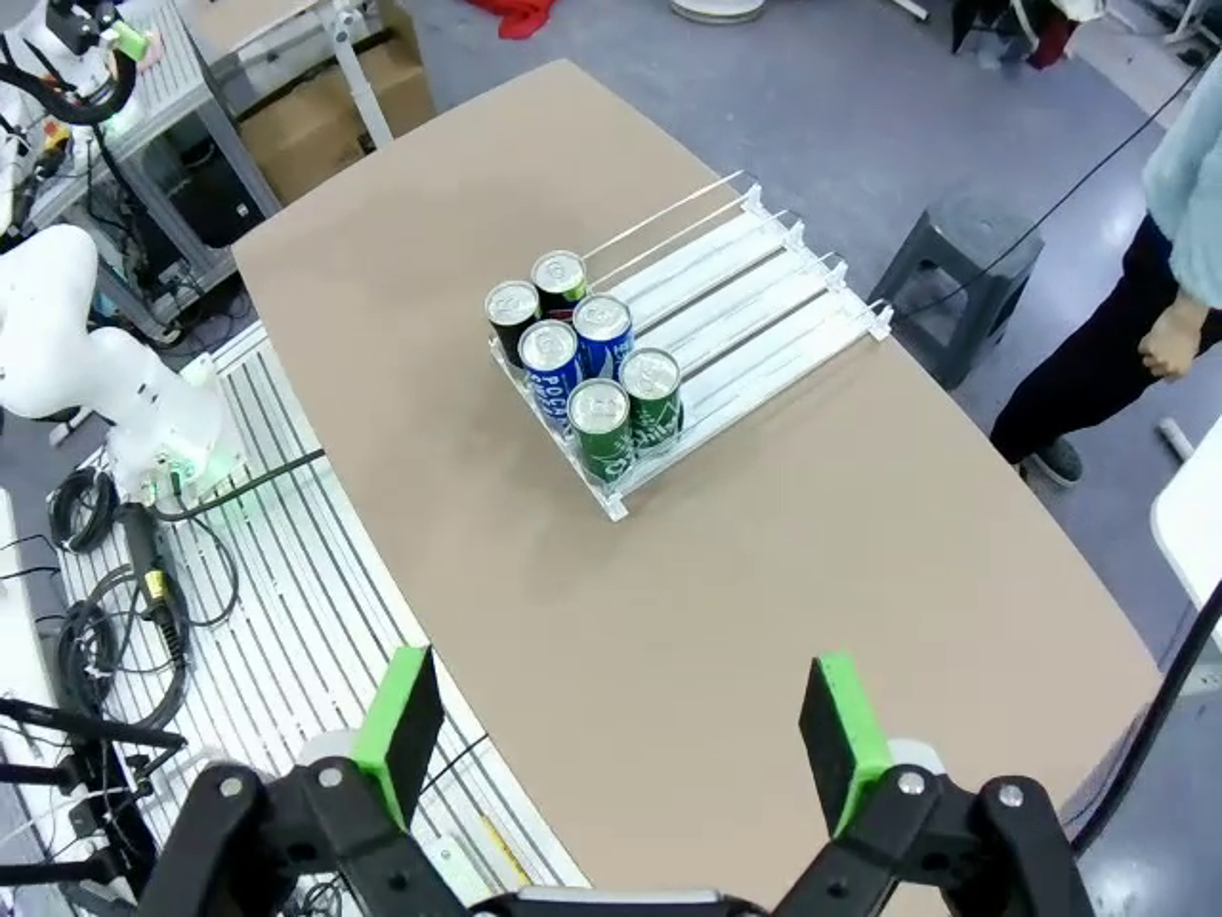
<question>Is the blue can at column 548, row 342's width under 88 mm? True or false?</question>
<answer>True.</answer>
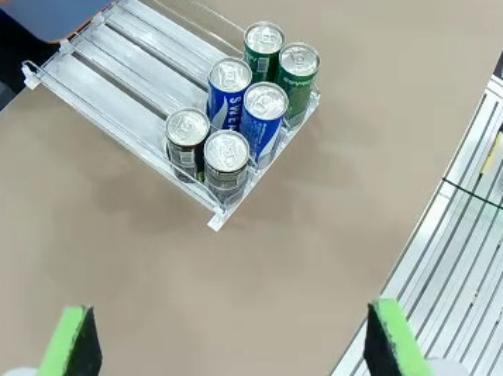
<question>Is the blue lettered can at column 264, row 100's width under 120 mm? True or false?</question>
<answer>True.</answer>
